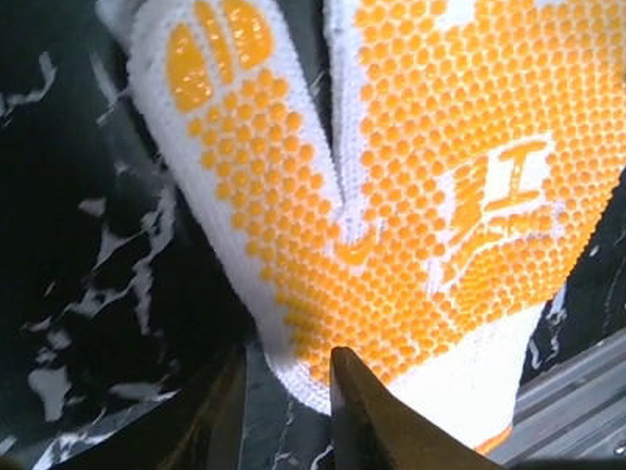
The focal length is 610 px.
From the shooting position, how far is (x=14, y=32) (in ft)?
0.311

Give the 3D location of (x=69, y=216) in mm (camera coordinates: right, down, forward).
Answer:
(-45, -3, 112)

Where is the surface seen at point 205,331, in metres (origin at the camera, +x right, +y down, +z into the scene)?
(-0.025, 0.023, 0.140)

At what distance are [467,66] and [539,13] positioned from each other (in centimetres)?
2.1

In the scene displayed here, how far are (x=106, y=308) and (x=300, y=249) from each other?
43mm

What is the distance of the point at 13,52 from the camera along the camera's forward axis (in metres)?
0.096

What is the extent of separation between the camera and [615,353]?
270mm

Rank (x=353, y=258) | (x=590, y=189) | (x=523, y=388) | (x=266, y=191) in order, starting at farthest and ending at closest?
(x=523, y=388), (x=590, y=189), (x=353, y=258), (x=266, y=191)

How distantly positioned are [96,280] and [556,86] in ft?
0.387

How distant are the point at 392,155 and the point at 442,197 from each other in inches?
0.77

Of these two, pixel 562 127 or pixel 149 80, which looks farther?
pixel 562 127

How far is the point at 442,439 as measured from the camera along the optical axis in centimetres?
8.7

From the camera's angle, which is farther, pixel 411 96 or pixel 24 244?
pixel 411 96

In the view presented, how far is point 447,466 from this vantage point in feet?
0.246

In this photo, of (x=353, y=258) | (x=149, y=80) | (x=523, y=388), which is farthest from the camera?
(x=523, y=388)

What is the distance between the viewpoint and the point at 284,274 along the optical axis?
0.448 ft

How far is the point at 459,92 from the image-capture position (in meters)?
0.141

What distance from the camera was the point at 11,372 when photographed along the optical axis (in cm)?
11.8

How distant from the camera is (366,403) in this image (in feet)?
0.332

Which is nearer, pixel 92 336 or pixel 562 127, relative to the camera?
pixel 92 336

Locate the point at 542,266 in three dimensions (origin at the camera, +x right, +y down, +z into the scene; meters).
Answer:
(0.068, 0.009, 0.183)

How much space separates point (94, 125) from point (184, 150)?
16mm

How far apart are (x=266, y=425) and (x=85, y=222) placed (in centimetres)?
8.2
